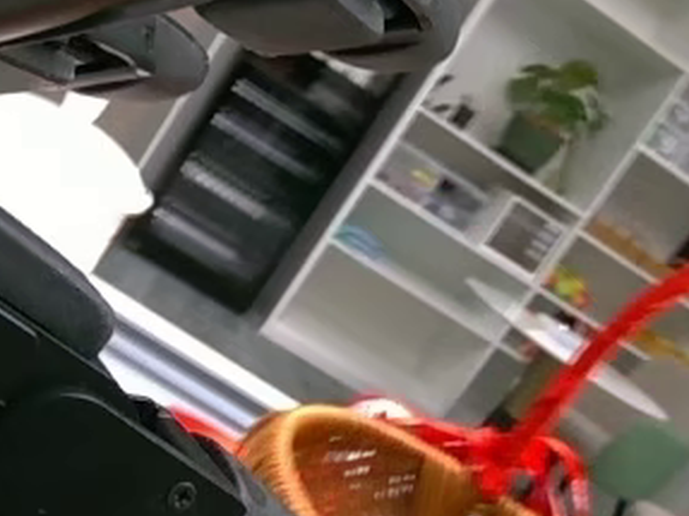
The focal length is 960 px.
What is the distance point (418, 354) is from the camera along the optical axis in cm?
361.6

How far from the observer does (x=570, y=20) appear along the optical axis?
3.494 m

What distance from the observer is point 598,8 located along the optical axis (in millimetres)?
3343

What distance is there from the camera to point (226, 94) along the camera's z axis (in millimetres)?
3153

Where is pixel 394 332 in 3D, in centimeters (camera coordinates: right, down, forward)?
(18.1, 27.5, 357.7)

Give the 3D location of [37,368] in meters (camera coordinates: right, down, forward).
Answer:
(-0.029, 0.011, 0.089)

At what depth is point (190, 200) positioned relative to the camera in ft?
10.532

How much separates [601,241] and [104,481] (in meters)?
3.727

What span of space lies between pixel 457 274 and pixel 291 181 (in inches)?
29.94

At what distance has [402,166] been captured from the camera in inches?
137.82

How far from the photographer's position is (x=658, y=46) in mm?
3433

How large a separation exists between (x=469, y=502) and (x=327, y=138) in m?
2.862

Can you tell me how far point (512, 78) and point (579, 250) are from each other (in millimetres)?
709

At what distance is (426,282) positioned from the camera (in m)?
3.597

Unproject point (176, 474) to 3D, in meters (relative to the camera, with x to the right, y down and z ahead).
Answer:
(-0.018, 0.023, 0.099)

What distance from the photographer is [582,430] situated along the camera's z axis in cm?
293.2

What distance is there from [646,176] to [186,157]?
69.67 inches
